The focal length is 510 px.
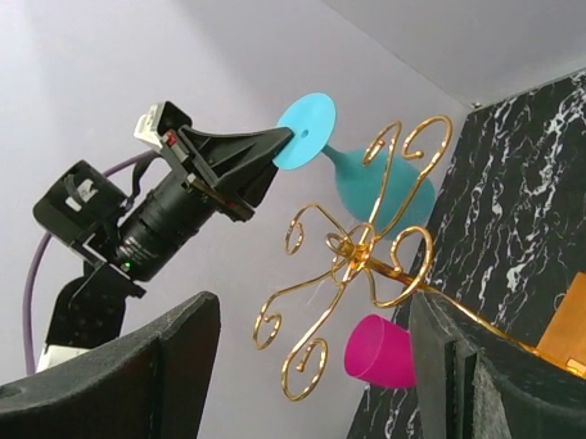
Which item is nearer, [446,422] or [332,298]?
[446,422]

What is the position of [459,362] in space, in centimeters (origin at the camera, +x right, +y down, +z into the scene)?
(3.1, 2.7, 9.1)

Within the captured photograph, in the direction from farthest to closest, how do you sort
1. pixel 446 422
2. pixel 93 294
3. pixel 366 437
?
pixel 366 437 > pixel 93 294 > pixel 446 422

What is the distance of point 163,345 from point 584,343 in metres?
0.54

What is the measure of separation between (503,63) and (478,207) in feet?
0.85

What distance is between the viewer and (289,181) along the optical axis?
2.867ft

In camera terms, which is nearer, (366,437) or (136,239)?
(136,239)

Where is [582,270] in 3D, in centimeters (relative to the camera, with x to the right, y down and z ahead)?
(34.8, 6.0, 57.4)

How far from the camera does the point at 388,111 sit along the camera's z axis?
953 mm

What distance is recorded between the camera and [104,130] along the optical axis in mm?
775

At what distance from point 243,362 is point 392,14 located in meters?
0.64

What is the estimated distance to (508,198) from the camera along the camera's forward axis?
75.8 centimetres

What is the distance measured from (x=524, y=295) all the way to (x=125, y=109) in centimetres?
63.1

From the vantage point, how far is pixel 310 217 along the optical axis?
884mm

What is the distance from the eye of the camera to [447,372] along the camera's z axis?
10.0 cm

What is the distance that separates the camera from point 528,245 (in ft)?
2.20

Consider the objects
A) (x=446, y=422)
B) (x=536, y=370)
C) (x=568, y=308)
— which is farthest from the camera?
(x=568, y=308)

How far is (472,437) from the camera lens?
0.08 metres

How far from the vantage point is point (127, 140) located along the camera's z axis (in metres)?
0.79

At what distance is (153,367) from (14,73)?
0.77 meters

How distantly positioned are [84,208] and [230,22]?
509 millimetres

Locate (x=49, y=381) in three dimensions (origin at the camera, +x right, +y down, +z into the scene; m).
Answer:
(-0.038, 0.026, 0.082)

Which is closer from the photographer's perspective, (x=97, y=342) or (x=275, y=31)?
(x=97, y=342)
